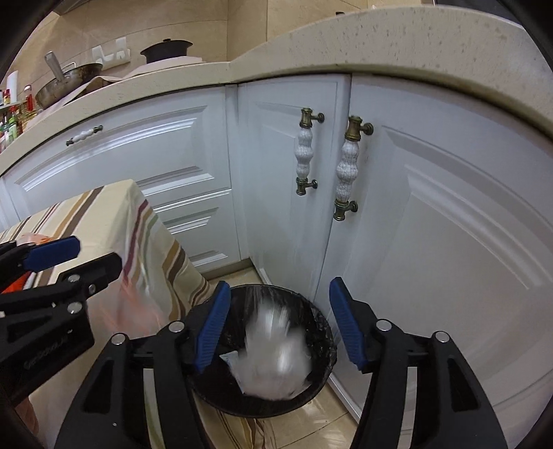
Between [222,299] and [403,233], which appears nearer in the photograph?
[222,299]

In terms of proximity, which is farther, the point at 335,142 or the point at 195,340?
the point at 335,142

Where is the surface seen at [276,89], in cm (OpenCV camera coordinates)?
(-0.5, -24.4, 30.5)

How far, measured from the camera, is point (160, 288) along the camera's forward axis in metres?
0.30

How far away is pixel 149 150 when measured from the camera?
448 millimetres

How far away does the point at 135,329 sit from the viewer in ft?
0.59

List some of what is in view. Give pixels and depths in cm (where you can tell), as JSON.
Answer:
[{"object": "black lidded pot", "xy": [166, 50]}, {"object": "metal wok", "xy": [69, 83]}, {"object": "white cabinet doors", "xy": [449, 242], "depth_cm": 13.7}, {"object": "clear plastic liner", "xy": [321, 325]}, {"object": "crumpled clear plastic bag", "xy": [273, 356]}]

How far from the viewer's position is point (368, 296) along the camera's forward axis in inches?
10.06

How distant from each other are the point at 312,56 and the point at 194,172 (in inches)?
18.69

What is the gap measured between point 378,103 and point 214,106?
0.46m

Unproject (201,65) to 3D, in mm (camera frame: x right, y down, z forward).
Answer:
(-187, -401, 365)

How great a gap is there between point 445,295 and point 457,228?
6.6 cm

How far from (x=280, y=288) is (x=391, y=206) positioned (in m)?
0.29

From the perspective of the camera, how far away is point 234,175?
2.030 ft

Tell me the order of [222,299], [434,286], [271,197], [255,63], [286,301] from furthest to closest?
[271,197]
[286,301]
[255,63]
[434,286]
[222,299]

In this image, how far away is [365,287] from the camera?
0.26 metres

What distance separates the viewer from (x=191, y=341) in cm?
6.9

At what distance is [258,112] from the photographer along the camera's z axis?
0.41m
